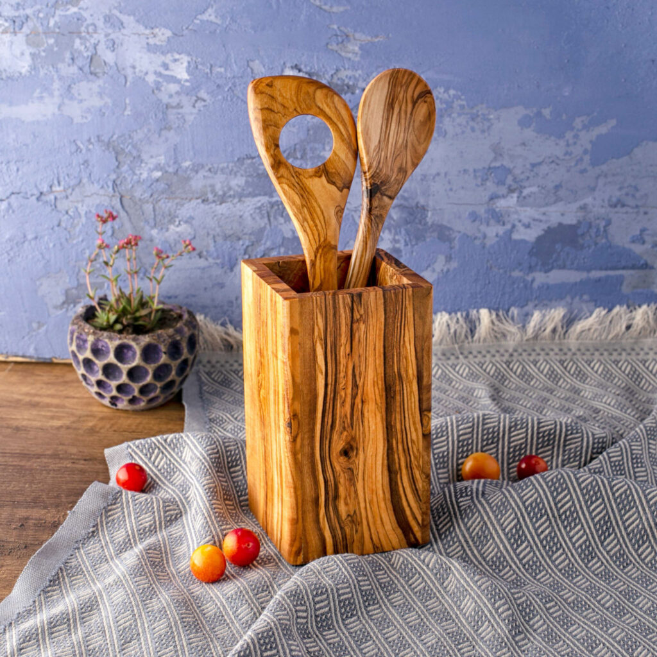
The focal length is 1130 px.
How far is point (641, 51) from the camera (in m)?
1.076
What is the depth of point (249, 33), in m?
1.047
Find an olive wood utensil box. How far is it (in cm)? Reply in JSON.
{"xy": [336, 407], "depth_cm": 75.6}
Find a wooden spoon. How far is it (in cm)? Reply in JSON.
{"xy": [387, 153], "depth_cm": 74.2}
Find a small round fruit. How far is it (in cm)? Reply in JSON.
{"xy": [241, 546], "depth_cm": 78.4}
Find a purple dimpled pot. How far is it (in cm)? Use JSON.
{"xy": [133, 360], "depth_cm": 99.8}
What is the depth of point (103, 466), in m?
0.932
